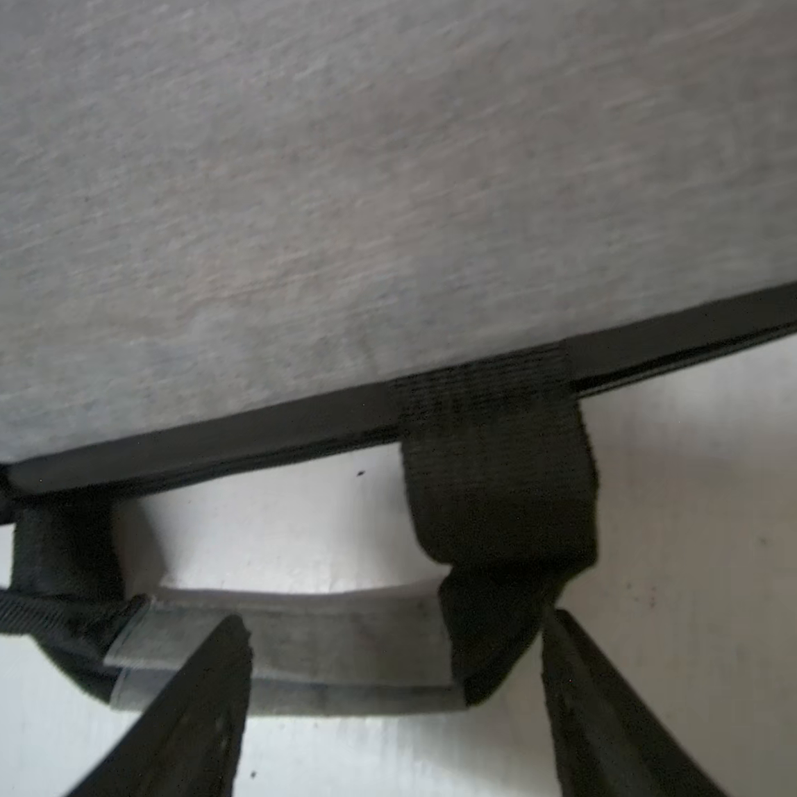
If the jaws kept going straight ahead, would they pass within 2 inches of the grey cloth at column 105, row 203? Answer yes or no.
No.
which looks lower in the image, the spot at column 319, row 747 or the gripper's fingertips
The spot at column 319, row 747.
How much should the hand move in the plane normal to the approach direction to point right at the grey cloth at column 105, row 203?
2.5 inches to the left, then 2.9 inches up.
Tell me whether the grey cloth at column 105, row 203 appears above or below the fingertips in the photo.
Above.
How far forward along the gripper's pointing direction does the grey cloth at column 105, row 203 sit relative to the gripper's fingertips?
2.0 inches.
